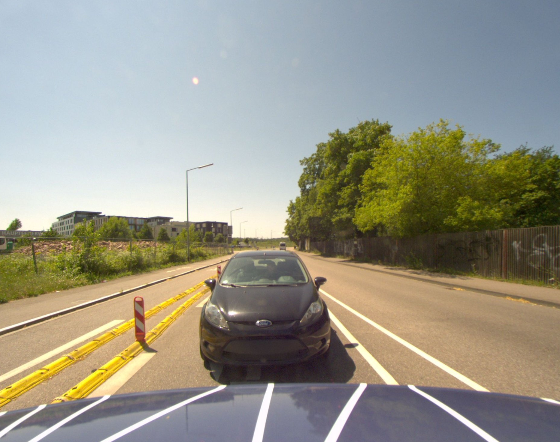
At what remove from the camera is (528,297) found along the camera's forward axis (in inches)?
326

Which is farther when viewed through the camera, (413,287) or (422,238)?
(422,238)

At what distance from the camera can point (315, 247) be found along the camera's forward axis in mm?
48567

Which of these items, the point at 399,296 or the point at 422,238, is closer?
the point at 399,296

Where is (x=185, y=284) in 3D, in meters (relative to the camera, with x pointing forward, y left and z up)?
(12.11, 4.30, -2.91)

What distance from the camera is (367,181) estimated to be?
19.6 m

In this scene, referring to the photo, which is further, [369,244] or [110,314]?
[369,244]

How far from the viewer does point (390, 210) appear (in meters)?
14.4

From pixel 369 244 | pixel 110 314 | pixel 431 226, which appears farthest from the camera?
pixel 369 244

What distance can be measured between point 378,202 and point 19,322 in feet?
57.6

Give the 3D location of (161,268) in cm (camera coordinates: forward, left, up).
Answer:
(1756, 783, -317)

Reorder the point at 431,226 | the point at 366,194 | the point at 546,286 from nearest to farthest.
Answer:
the point at 546,286 → the point at 431,226 → the point at 366,194

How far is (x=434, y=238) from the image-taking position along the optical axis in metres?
15.2

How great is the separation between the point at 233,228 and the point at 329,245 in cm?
1784

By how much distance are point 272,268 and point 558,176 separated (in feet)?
203

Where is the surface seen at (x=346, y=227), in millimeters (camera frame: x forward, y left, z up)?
(27970, -6755, -730)

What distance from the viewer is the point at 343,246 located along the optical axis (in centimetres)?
3008

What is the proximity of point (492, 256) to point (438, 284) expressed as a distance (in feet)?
9.01

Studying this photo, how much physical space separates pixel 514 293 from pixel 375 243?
13.3 meters

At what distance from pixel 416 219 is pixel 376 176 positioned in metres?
6.66

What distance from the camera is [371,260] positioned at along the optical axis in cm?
2234

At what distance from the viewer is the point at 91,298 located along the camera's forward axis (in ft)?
27.8

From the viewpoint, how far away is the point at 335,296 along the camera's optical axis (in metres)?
8.76
